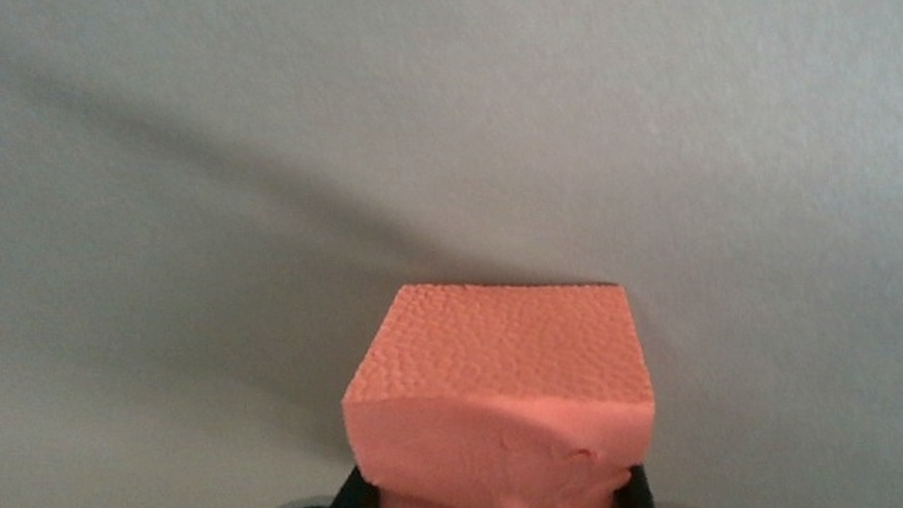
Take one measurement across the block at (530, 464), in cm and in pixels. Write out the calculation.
Real span ≈ 5.4 cm
Edges: (358, 464), (637, 464)
Span in the image = 637 - 358 = 279 px
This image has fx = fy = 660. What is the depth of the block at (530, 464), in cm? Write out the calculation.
Depth = focal length * real span / span in the image = 660 * 5.4 / 279 = 12.8 cm
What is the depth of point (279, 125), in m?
0.159
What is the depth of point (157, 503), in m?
0.193
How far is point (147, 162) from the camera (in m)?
0.162
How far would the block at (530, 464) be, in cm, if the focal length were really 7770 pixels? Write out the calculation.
Depth = focal length * real span / span in the image = 7770 * 5.4 / 279 = 150.4 cm
